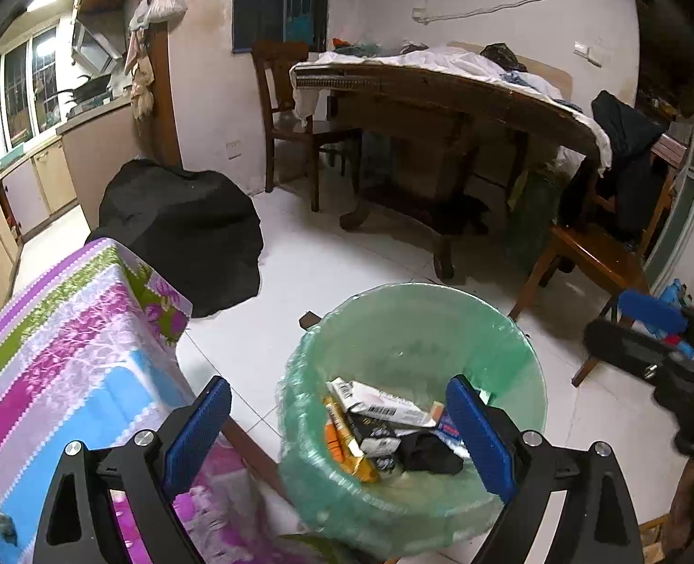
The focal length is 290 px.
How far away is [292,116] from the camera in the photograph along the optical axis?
1.476m

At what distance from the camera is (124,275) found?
0.987 ft

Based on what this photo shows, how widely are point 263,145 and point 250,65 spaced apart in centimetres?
50.8

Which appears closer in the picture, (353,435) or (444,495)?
(444,495)

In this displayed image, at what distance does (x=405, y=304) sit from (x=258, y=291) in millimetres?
777

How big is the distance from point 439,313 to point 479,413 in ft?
0.829

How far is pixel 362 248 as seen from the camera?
1220mm

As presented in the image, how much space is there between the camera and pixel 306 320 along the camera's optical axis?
0.623 meters

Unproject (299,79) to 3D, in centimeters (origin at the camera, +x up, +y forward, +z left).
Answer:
(60.2, 68.4, 13.3)

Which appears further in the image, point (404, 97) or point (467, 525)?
point (404, 97)

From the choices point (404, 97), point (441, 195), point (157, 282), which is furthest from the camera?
point (441, 195)

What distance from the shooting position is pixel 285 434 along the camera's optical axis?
19.7 cm

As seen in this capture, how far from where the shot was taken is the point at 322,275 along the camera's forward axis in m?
1.080

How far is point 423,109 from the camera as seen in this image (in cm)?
66.3

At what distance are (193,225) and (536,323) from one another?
1359mm

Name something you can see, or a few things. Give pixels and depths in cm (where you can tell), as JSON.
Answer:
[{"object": "green-lined bin", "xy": [517, 354], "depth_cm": 26.2}, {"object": "floral-clothed table", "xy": [74, 354]}, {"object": "wooden chair", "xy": [591, 260]}]

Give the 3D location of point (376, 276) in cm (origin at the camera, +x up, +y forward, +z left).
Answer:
(2.2, 108.9, -11.1)

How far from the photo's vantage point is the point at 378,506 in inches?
5.71
